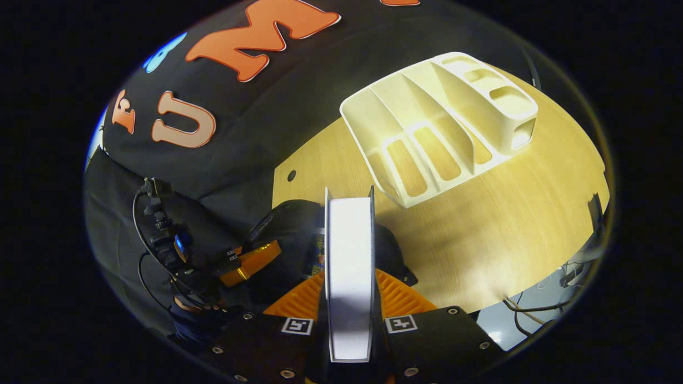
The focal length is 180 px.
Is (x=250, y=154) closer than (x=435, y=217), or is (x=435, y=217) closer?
(x=435, y=217)

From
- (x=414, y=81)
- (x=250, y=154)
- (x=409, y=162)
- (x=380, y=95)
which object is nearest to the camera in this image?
(x=414, y=81)

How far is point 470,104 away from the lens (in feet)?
0.810

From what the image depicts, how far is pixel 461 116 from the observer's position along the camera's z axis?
1.088 ft

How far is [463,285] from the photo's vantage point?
0.225 metres

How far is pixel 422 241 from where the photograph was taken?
12.45 inches

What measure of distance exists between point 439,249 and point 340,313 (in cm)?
26.9

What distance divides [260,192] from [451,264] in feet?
3.314

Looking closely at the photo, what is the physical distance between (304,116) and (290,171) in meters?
0.284

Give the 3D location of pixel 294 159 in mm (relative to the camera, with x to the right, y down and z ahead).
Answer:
(-208, -164, 767)

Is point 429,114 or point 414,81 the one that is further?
point 429,114

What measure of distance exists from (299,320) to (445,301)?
12.49 inches

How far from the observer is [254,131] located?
59.0 centimetres

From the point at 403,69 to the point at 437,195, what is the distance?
31.4 cm

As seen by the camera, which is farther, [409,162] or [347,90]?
[347,90]

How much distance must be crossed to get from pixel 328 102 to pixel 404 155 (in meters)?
0.354

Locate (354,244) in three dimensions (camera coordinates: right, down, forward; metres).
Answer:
(0.009, 0.039, 0.115)

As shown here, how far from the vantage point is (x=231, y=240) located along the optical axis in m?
0.756

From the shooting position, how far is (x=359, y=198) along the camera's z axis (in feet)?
0.410

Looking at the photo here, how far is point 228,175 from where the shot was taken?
78.2 cm

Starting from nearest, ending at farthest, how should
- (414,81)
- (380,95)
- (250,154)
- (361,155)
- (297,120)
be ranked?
(414,81) < (380,95) < (361,155) < (297,120) < (250,154)

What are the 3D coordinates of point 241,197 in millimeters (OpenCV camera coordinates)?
(-604, 32, 962)

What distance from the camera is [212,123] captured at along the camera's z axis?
1.565ft
